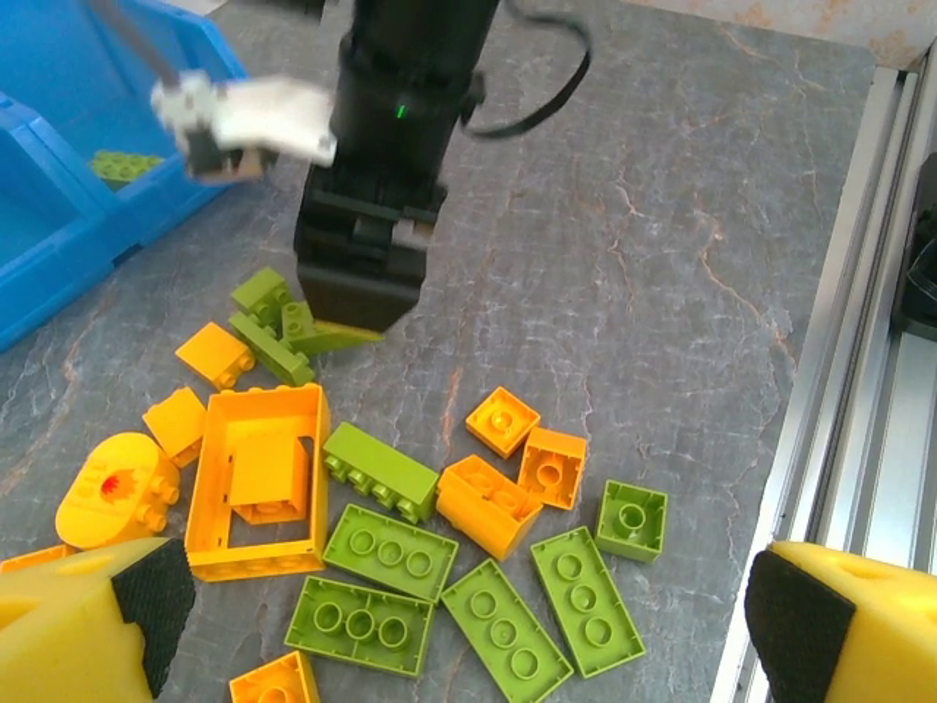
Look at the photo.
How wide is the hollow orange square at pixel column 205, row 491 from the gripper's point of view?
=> It's about 0.069m across.
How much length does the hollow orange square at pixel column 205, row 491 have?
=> 0.102m end to end.
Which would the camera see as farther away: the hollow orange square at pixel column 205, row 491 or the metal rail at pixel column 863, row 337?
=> The metal rail is further.
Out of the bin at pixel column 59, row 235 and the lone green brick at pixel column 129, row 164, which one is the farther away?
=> The lone green brick is more distant.
